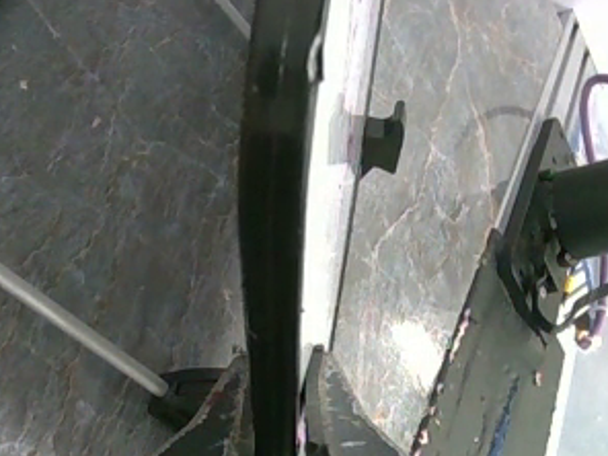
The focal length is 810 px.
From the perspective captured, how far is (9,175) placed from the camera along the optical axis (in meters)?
0.215

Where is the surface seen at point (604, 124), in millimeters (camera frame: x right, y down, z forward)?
(291, -100, 788)

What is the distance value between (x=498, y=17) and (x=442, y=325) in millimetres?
284

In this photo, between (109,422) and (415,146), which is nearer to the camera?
(109,422)

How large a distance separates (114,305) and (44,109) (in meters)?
0.059

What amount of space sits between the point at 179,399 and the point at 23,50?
11.1 centimetres

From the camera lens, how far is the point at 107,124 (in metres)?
0.249

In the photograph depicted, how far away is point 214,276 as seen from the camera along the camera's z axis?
0.275 meters

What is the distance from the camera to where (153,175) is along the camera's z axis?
261mm

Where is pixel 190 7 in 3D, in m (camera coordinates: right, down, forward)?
(-0.042, -0.080, 0.297)

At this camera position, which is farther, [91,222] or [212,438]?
[91,222]

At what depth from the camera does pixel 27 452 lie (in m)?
0.200

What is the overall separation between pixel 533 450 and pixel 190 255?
28.6 cm

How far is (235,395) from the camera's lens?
13.1cm

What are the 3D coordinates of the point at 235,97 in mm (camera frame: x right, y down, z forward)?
(-26, -49, 307)

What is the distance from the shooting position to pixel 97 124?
0.807 feet

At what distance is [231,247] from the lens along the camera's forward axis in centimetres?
28.5

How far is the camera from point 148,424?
0.771 feet

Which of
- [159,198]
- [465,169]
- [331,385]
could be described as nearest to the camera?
[331,385]

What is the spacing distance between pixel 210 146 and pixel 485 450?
0.230m

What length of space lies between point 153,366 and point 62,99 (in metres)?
0.083

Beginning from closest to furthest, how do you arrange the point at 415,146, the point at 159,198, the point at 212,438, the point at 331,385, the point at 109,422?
the point at 212,438
the point at 331,385
the point at 109,422
the point at 159,198
the point at 415,146

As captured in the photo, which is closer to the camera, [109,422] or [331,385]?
[331,385]
